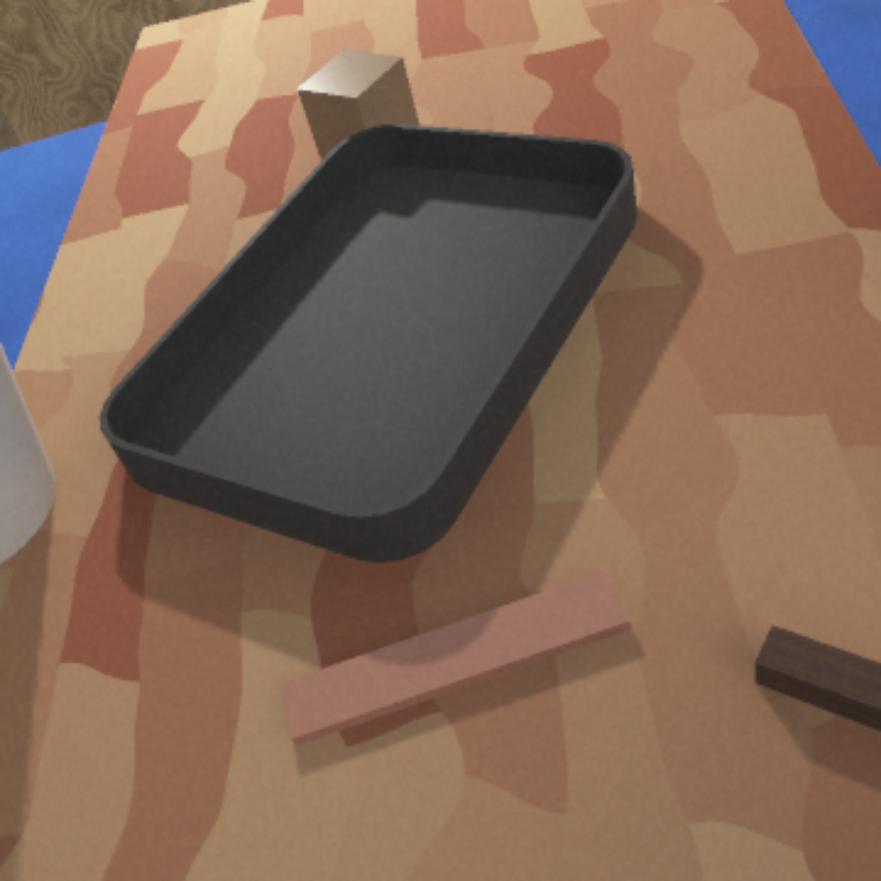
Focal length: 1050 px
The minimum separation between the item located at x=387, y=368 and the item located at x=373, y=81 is 0.2in.
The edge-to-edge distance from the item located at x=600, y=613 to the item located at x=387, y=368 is 1.2in.
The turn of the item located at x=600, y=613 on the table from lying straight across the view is 16 degrees.
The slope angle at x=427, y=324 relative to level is 0 degrees.
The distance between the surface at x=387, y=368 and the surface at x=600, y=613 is 5.0in.
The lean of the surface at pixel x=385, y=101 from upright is 0 degrees.
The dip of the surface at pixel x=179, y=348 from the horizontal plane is 89 degrees.
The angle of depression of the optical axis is 45 degrees.
